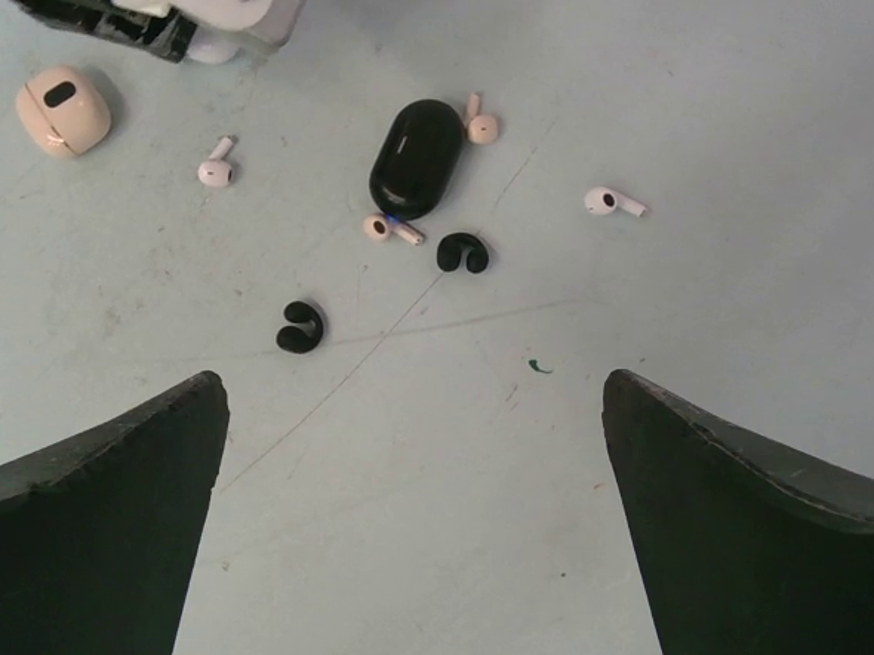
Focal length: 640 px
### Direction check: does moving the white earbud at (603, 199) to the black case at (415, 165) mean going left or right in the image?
Left

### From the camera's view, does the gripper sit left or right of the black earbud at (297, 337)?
Right

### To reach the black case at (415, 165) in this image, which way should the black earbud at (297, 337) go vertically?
Up

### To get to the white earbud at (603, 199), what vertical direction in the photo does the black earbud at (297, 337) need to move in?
Up

